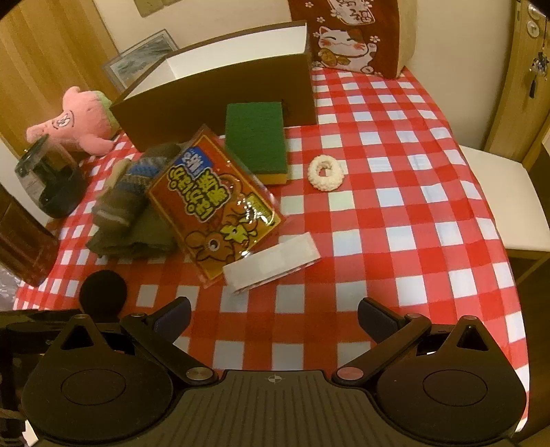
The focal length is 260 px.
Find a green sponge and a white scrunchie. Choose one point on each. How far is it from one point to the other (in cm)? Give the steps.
Green sponge: pixel (254, 128), depth ≈ 28.5 cm
White scrunchie: pixel (333, 180), depth ≈ 27.8 cm
Gap in the image plane ≈ 11.1 cm
Depth gap = 28.5 - 27.8 = 0.7 cm
Distance = √(gap in the image plane² + depth gap²) = √(11.1² + 0.7²) = 11.1 cm
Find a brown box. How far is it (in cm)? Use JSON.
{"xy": [186, 92], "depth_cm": 32.0}
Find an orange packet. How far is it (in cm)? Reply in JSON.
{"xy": [218, 210], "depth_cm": 26.3}
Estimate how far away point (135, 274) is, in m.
0.282
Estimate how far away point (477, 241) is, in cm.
20.4
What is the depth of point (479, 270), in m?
0.190
